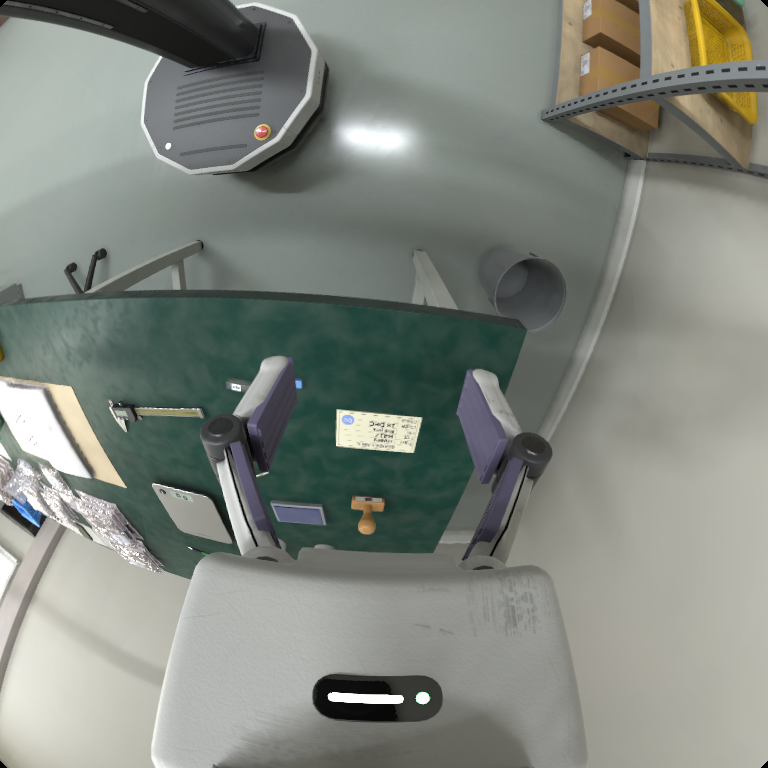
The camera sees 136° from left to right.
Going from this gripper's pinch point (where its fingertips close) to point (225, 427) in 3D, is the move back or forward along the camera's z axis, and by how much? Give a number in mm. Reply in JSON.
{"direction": "back", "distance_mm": 43}

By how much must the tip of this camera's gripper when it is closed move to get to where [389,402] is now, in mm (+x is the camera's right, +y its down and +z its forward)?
(10, 22, 330)

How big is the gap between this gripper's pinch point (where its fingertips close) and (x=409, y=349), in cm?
28.8

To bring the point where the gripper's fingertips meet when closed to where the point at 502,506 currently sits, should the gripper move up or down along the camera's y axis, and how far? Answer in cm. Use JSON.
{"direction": "down", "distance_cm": 2.8}

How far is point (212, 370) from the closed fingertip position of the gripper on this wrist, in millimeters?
395

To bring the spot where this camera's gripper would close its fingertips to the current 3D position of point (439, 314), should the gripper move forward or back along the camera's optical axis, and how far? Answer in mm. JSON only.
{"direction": "forward", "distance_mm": 259}

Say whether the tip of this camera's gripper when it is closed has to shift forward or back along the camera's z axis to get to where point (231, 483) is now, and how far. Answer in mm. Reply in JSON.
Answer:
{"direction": "back", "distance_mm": 52}

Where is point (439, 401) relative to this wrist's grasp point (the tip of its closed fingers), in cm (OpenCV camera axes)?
(8.2, 2.0, 32.8)

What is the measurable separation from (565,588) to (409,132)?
1.820 meters

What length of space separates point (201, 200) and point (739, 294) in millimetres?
1703

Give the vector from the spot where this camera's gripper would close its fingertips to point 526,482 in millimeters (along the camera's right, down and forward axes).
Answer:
(48, 27, -42)

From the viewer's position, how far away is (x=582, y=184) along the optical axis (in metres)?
0.867

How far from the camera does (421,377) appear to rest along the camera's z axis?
1.449 ft

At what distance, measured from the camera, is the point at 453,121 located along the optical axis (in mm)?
791

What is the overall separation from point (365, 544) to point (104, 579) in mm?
2021

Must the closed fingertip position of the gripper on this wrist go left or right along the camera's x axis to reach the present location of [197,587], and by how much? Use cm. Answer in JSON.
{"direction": "left", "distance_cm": 3.1}

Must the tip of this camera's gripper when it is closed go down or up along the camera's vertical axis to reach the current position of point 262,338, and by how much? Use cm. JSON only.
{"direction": "up", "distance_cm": 6.6}

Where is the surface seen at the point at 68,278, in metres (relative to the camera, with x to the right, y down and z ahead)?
(-1.477, -0.494, 0.946)

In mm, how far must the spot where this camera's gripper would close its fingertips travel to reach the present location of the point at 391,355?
290

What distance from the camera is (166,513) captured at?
2.269 ft
